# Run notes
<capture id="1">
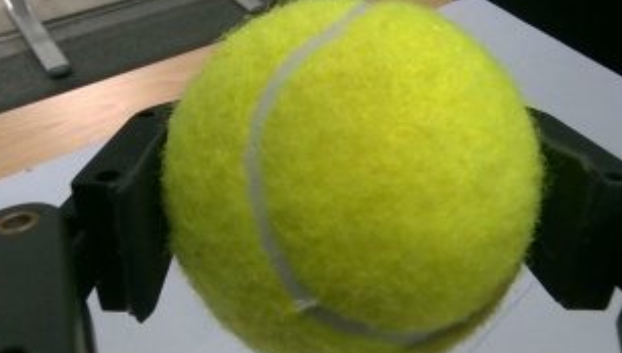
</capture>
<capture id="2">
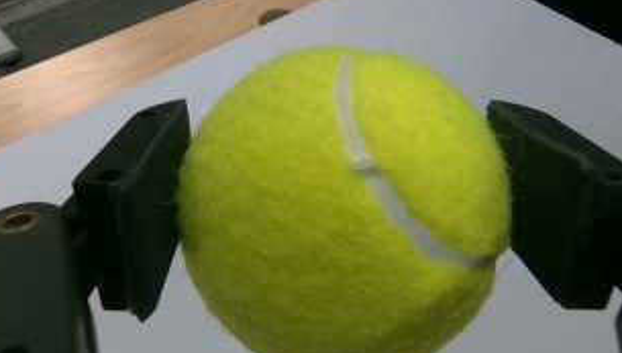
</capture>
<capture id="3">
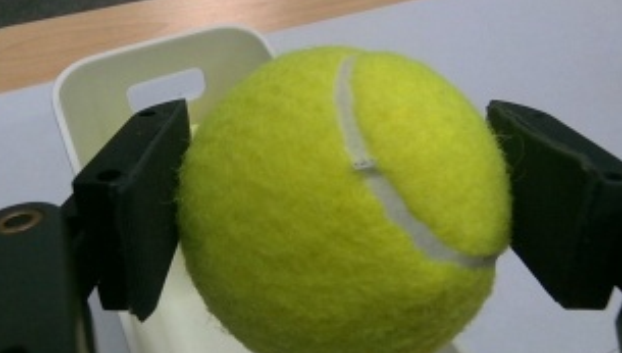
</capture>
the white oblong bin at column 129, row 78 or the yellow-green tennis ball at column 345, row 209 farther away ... white oblong bin
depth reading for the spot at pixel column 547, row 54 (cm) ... 37.2
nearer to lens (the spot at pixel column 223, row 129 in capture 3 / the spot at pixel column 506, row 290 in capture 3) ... spot at pixel column 223, row 129 in capture 3
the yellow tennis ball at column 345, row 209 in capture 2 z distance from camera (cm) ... 7.2
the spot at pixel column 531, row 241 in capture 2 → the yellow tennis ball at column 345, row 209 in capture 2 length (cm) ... 4.6
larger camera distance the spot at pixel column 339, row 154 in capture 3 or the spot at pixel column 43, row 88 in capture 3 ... spot at pixel column 43, row 88 in capture 3
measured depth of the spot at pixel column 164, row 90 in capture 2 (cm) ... 36.4
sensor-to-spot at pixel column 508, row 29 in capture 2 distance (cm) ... 47.5
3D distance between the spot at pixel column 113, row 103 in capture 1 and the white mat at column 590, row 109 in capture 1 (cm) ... 50.3
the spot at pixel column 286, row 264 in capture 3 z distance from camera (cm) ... 7.6
